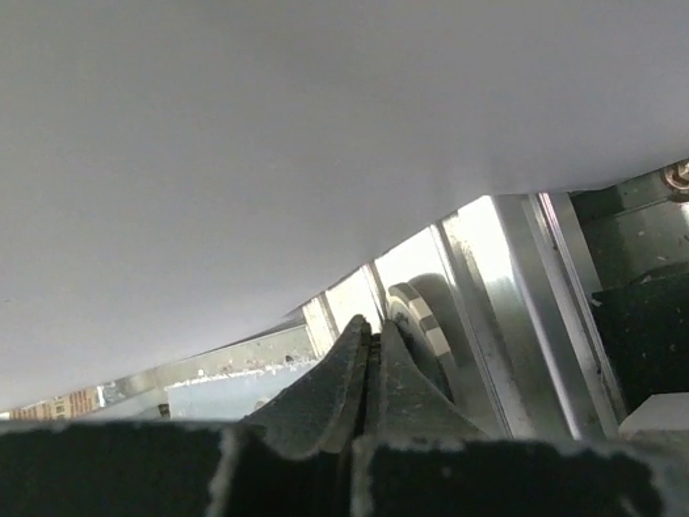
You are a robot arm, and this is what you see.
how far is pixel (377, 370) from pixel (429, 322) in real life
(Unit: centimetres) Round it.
Around 4 centimetres

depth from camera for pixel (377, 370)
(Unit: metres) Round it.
Around 0.10 metres

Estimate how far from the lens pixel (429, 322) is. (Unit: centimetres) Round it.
Around 14 centimetres

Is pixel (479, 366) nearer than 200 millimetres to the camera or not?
Yes

